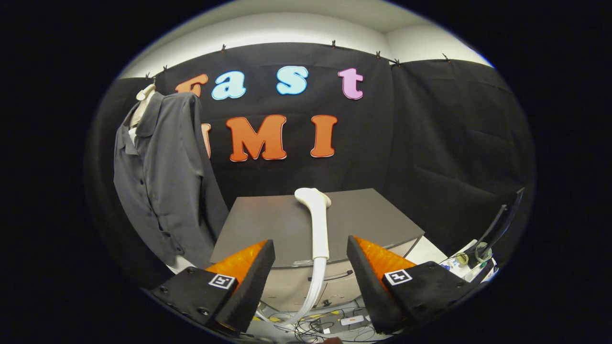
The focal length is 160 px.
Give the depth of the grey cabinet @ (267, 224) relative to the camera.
About 0.427 metres.

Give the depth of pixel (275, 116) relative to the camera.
About 0.929 metres.

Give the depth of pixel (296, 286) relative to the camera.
About 0.332 metres.

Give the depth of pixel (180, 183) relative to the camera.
About 0.294 metres.

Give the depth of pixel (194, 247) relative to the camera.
About 0.353 metres.

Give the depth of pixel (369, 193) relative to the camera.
About 0.640 metres.

